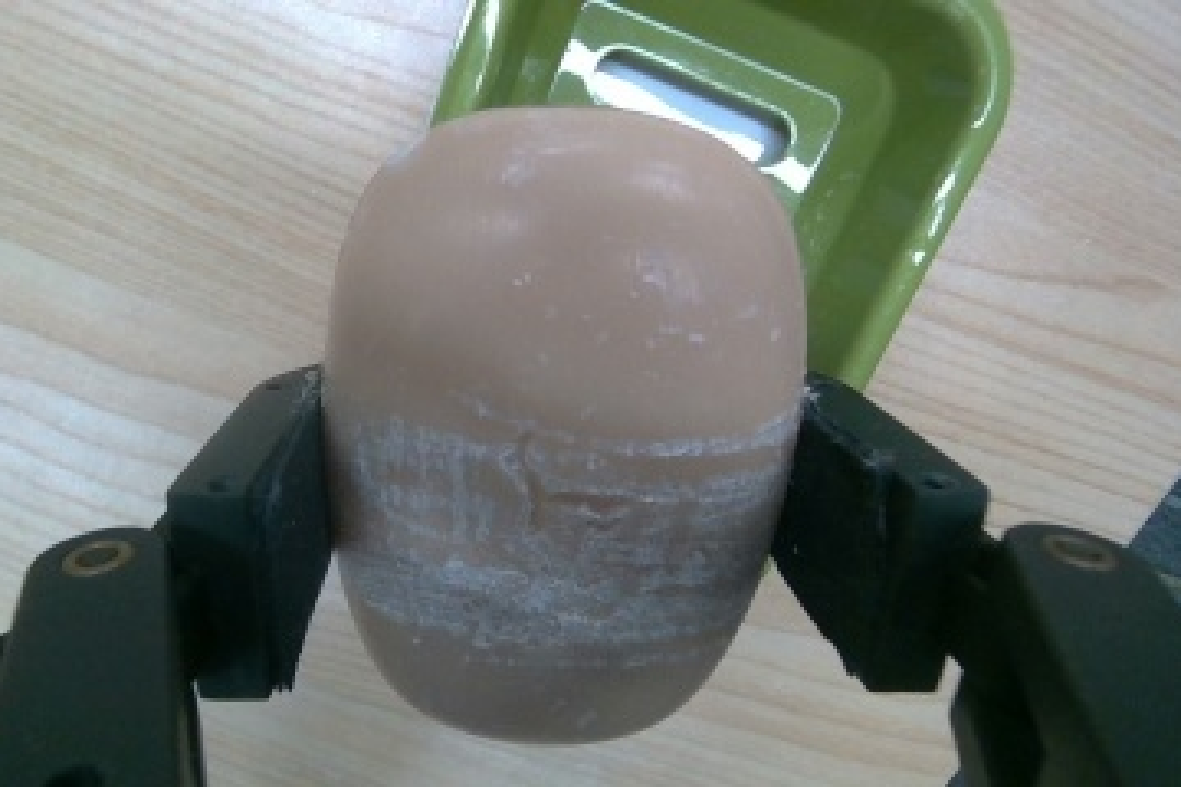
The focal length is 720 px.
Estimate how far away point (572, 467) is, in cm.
7.3
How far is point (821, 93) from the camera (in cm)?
14.4
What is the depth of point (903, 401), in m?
0.173
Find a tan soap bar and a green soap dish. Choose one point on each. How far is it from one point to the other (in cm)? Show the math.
Tan soap bar: at (565, 345), depth ≈ 6.9 cm
Green soap dish: at (851, 90), depth ≈ 14.2 cm
Offset across the image ≈ 8.5 cm
Depth offset = 14.2 − 6.9 = 7.3 cm
Straight-line distance = √(offset across the image² + depth offset²) = √(8.5² + 7.3²) = 11.2 cm
